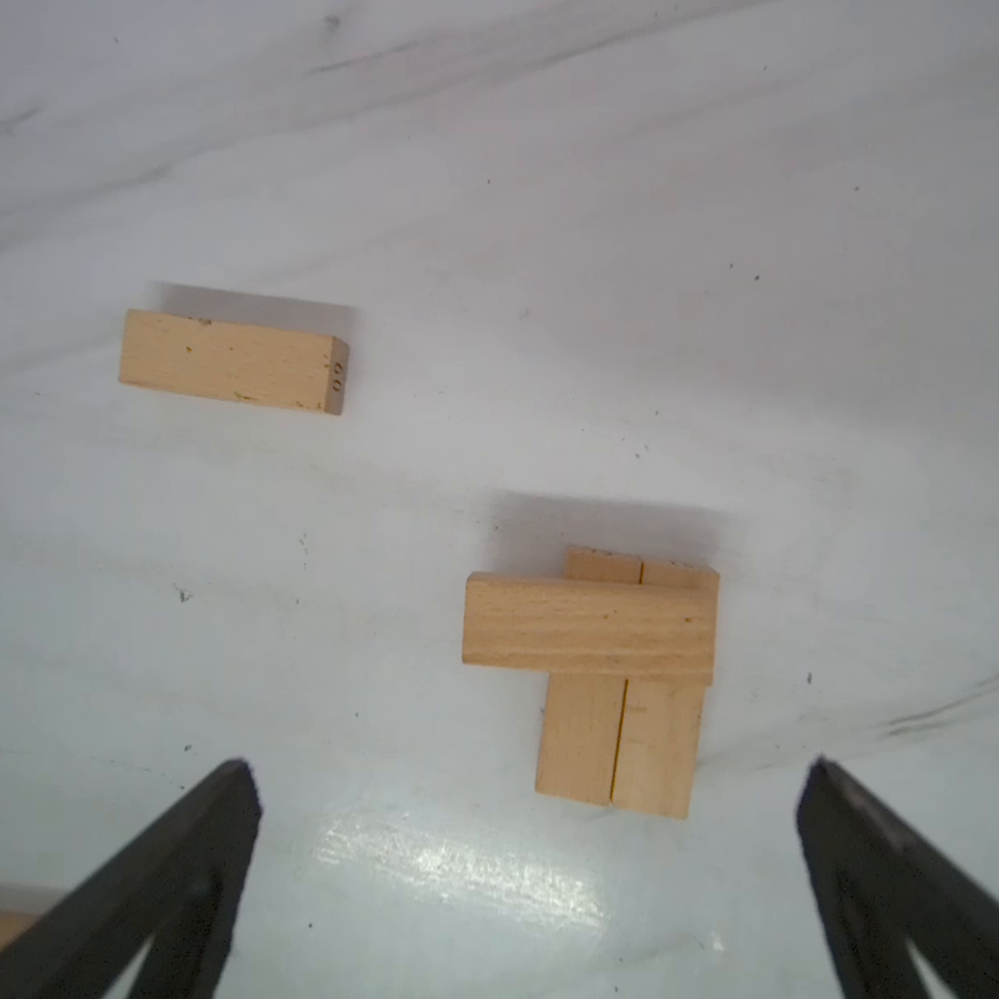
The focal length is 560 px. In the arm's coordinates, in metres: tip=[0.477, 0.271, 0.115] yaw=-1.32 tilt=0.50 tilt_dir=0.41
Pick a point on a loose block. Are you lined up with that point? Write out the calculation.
Loose block: pixel (234, 359)
Going straight down, the gripper lands at: (539, 660)
Error right in the picture ≈ -0.104 m
Error up in the picture ≈ 0.090 m
Picture right, in the arm's axes = (cos(yaw), sin(yaw)) = (cos(-1.32), sin(-1.32)) = (0.248, -0.969)
Picture up, in the arm's axes = (-sin(yaw), cos(yaw)) = (0.969, 0.248)
Move = error right · picture right + error up · picture up = -0.104 · (0.248, -0.969) + 0.090 · (0.969, 0.248) = (0.061, 0.123) m
New position = tip + move = (0.477, 0.271) + (0.061, 0.123) = (0.538, 0.394) m
Distance to move = √(0.061² + 0.123²) = 0.137 m
Lined up (within 0.02 m)? 0.137 ≥ 0.02, so no
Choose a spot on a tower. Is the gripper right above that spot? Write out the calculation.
Tower: pixel (588, 627)
Going straight down, the gripper lands at: (539, 660)
Error right in the picture ≈ 0.015 m
Error up in the picture ≈ 0.010 m
Picture right, in the arm's axes = (cos(yaw), sin(yaw)) = (cos(-1.32), sin(-1.32)) = (0.248, -0.969)
Picture up, in the arm's axes = (-sin(yaw), cos(yaw)) = (0.969, 0.248)
Move = error right · picture right + error up · picture up = 0.015 · (0.248, -0.969) + 0.010 · (0.969, 0.248) = (0.013, -0.012) m
New position = tip + move = (0.477, 0.271) + (0.013, -0.012) = (0.490, 0.259) m
Distance to move = √(0.013² + (-0.012)²) = 0.018 m
Lined up (within 0.02 m)? 0.018 < 0.02, so yes
